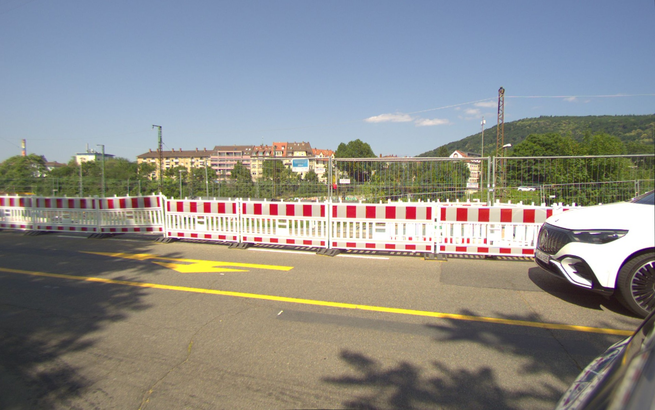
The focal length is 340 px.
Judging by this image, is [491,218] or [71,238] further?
[71,238]

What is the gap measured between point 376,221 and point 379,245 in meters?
0.58

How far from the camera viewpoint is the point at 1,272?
5806 millimetres

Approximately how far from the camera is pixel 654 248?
12.2ft

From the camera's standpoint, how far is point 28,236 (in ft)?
30.8

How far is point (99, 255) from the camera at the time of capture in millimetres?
7047

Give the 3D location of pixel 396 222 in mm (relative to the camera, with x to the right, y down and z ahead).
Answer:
(1550, 431, 7193)

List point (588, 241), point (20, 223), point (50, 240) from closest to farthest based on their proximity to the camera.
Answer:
point (588, 241)
point (50, 240)
point (20, 223)

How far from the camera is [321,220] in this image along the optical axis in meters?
7.72

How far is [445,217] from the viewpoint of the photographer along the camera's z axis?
662cm

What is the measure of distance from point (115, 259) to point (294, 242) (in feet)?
11.7

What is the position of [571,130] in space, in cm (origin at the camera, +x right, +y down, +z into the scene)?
(1556, -428, 2125)

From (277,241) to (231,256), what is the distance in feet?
3.51

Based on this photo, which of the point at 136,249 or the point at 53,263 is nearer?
the point at 53,263

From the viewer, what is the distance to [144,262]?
6395 millimetres

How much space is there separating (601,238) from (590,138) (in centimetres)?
2090

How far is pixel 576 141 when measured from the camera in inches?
819

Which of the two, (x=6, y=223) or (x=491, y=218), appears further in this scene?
(x=6, y=223)

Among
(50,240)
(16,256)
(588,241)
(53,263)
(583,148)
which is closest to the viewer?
(588,241)

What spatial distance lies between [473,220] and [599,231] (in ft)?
9.13

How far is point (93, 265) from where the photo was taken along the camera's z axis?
245 inches

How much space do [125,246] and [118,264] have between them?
1.83 meters

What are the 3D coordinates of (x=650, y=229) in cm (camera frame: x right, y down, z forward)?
(357, 29, 369)
